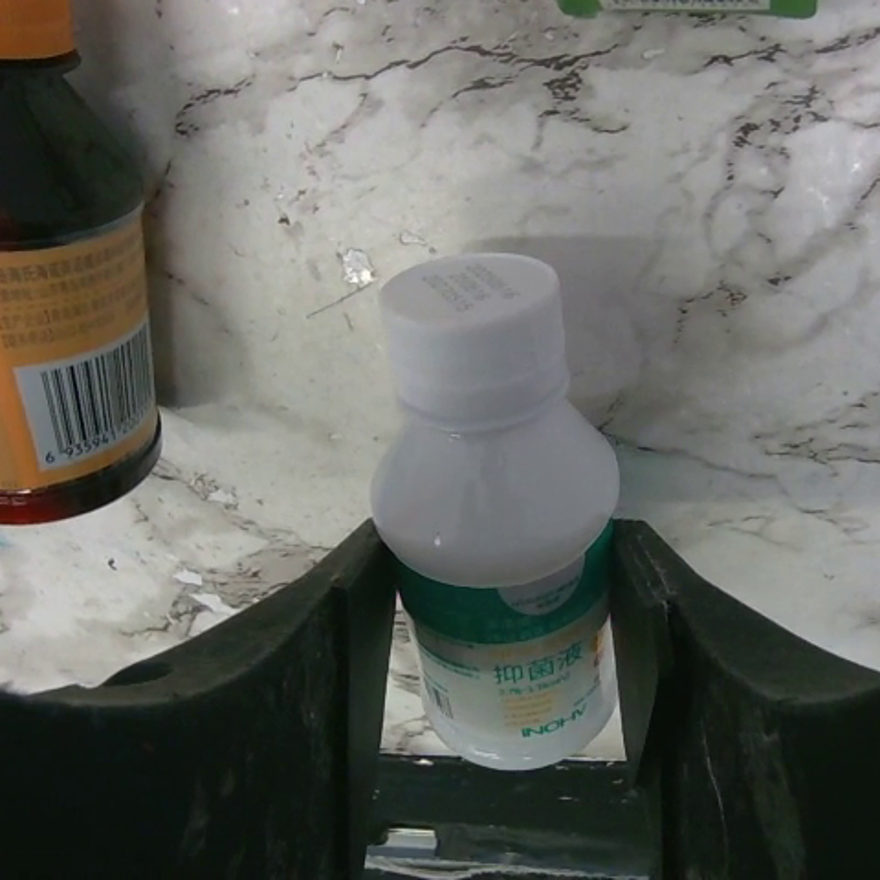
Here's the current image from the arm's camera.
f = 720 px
- Suppose a robot labels objects in order along a horizontal pass, and the white bottle located at [495, 481] gets a later label than the brown bottle located at [52, 398]. Did it start at the left or right?
1. left
2. right
- 1
- After a pan to centre the brown bottle located at [52, 398] that stops halfway, on which side of centre does the brown bottle located at [52, 398] remain, right or left?
1. right
2. left
- 2
